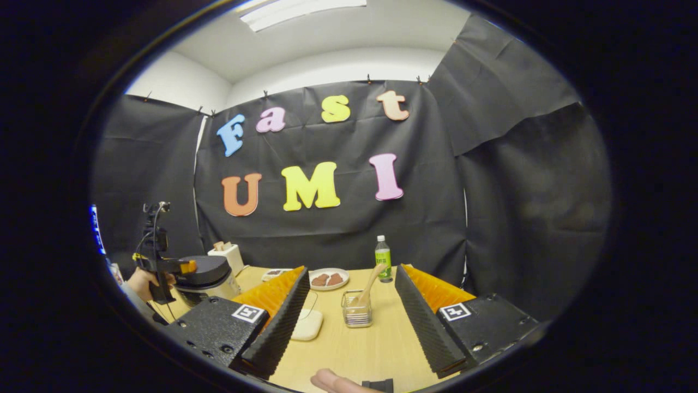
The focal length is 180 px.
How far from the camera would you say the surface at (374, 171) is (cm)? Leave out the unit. 107.1
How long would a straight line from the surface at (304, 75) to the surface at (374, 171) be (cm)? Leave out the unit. 124.9
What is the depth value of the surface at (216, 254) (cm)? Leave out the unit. 67.9
